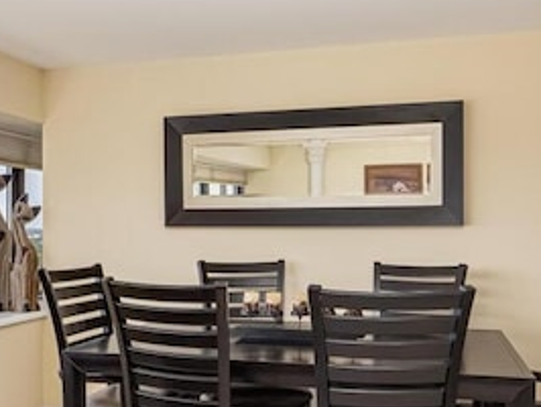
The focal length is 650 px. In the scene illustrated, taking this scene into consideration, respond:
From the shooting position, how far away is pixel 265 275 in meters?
3.67

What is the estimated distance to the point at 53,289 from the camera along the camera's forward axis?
2815 millimetres

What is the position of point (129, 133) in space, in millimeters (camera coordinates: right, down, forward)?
(-909, -445, 4213)

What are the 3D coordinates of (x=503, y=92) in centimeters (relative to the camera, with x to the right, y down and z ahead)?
(128, -60, 360)

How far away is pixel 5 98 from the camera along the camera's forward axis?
3.99m

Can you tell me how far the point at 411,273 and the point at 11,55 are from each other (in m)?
2.74

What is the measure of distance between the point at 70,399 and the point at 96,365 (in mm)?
210

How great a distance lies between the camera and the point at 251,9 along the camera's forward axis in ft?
10.5

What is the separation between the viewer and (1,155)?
4.39m

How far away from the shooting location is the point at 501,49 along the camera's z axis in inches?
142

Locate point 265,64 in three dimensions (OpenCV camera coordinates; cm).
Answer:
(-3, -84, 398)

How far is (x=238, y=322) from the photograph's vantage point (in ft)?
10.0

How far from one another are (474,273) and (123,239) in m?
2.17

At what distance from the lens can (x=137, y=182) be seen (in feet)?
13.7

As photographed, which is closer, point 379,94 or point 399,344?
point 399,344

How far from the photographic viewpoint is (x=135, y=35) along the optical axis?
11.9 feet

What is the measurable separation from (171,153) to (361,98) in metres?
1.21

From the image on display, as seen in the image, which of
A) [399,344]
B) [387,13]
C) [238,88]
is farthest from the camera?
[238,88]

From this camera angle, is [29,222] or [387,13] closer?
[387,13]

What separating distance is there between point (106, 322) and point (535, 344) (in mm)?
2278

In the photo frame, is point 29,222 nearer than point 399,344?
No

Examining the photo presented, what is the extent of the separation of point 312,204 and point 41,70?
204 cm

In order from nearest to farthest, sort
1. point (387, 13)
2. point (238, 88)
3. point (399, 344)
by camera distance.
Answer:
point (399, 344) < point (387, 13) < point (238, 88)
